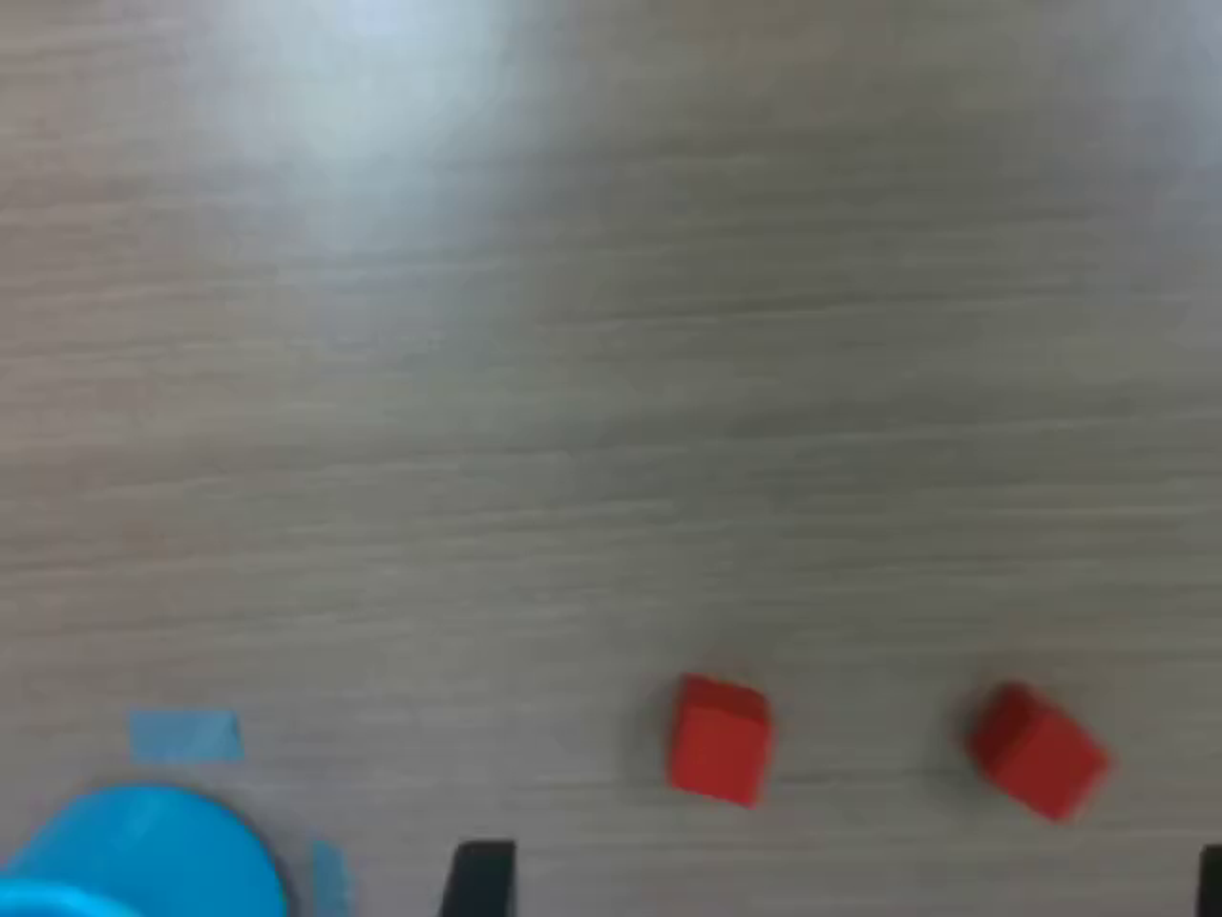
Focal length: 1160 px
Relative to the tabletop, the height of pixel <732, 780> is 3 cm.
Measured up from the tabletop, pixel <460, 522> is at 0 cm.
